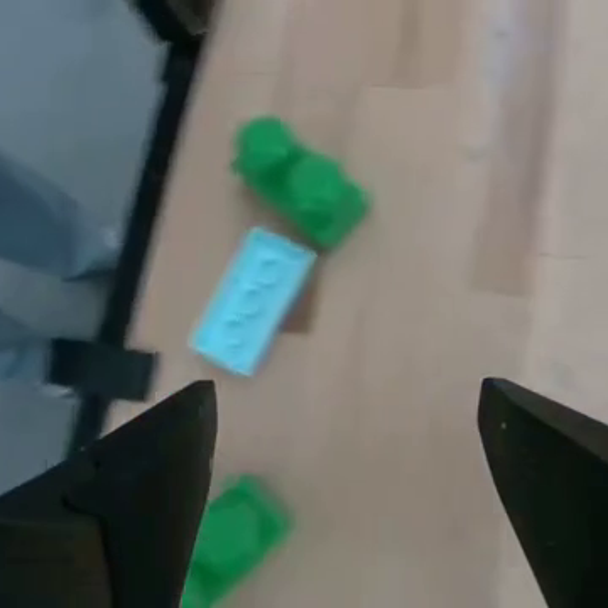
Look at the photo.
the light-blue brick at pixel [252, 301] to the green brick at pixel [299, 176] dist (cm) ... 6.0
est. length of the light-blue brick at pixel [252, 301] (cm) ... 6.7
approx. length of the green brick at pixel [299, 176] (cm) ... 6.7
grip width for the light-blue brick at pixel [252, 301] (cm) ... 3.6
